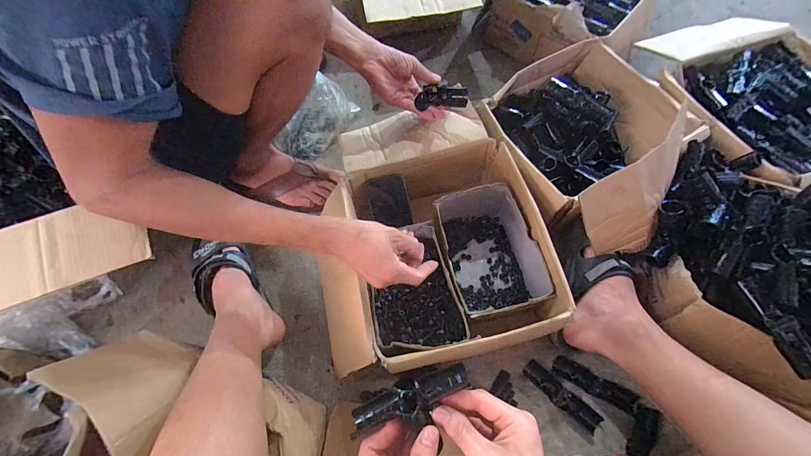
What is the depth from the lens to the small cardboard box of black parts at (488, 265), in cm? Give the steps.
Opposite edges: (471, 187), (510, 309)
Actual size across the view ≈ 22.3 cm
Apparent size = √((510 - 471)² + (309 - 187)²) = 128 px
Focal length ≈ 340 px
Distance from the camera = focal length × actual size / apparent size = 340 × 22.3 / 128 = 59.2 cm
